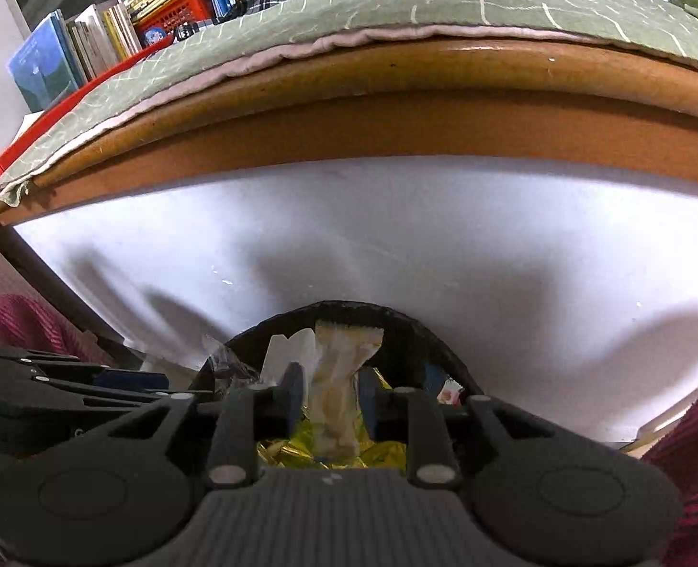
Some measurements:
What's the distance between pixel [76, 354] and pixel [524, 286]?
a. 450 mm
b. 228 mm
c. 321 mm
a. 450 mm
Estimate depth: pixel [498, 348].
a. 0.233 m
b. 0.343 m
b. 0.343 m
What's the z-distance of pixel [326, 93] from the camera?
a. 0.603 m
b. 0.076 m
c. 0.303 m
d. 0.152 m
d. 0.152 m
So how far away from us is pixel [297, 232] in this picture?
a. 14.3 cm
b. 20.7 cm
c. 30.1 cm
c. 30.1 cm
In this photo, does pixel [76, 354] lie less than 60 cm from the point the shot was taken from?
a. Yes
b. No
a. Yes
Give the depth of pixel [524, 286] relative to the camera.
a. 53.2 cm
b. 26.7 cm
b. 26.7 cm
